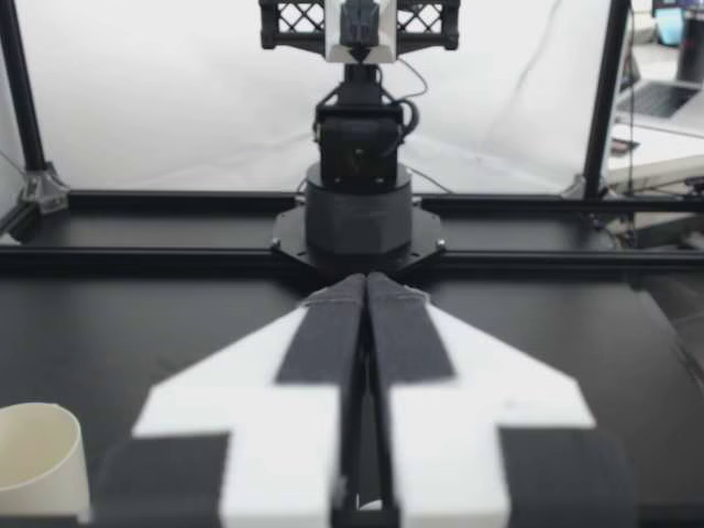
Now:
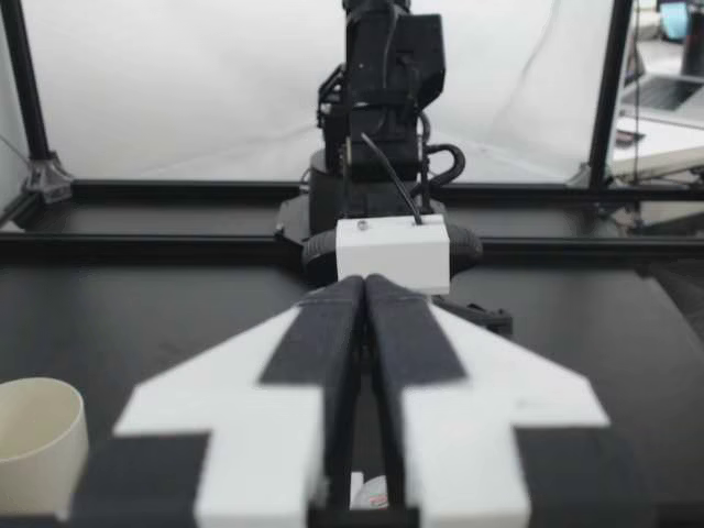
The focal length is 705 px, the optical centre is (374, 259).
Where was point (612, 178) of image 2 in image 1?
[606, 189]
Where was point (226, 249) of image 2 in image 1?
[222, 262]
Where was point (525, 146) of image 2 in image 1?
[520, 156]
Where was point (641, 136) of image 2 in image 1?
[636, 145]
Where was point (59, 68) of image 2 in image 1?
[55, 79]
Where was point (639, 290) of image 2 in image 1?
[630, 303]
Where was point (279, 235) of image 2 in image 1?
[276, 249]
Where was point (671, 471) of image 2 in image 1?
[662, 492]
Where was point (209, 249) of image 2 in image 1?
[205, 262]
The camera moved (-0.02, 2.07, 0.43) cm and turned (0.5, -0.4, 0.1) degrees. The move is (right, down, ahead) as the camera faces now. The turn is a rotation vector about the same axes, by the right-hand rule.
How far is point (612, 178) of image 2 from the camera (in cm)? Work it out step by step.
In image 1: (606, 189)
Lens distortion: small
With the camera's turn undone = (606, 189) rotated by (-0.5, 0.4, -0.1) degrees = (611, 195)
Disparity in y = 195 - 178 = 17 px
Pixels from centre = 195 - 259 = -64 px
Depth = (focal length · move down - pixels from centre · move ahead) / disparity = (705 · 2.07 - (-64) · 0.43) / 17 = (1459.35 - (-27.52)) / 17 = 1486.87 / 17 = 87.5 cm
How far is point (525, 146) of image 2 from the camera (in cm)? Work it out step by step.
In image 1: (520, 156)
Lens distortion: small
With the camera's turn undone = (520, 156) rotated by (-0.5, 0.4, -0.1) degrees = (525, 162)
Disparity in y = 162 - 146 = 16 px
Pixels from centre = 162 - 259 = -97 px
Depth = (focal length · move down - pixels from centre · move ahead) / disparity = (705 · 2.07 - (-97) · 0.43) / 16 = (1459.35 - (-41.71)) / 16 = 1501.06 / 16 = 93.8 cm
